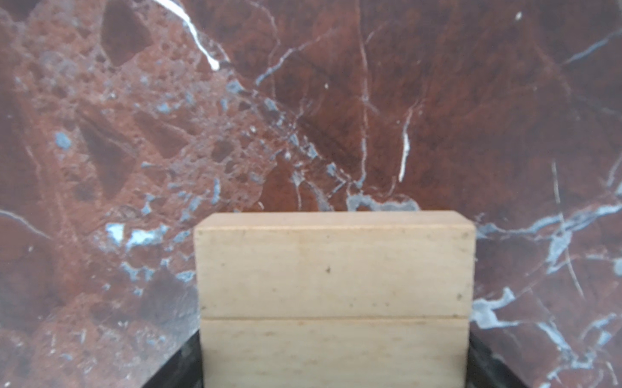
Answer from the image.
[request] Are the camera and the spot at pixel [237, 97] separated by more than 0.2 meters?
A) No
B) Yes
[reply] A)
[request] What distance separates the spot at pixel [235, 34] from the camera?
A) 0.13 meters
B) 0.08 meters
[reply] B)
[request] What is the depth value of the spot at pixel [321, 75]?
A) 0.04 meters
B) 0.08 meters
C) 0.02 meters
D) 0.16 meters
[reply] B)
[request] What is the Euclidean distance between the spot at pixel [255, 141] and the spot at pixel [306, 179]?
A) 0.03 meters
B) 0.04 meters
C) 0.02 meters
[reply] C)
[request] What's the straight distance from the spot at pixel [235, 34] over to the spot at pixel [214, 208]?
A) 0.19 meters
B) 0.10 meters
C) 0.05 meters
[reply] C)
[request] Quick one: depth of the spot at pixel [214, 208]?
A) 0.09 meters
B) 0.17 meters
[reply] A)
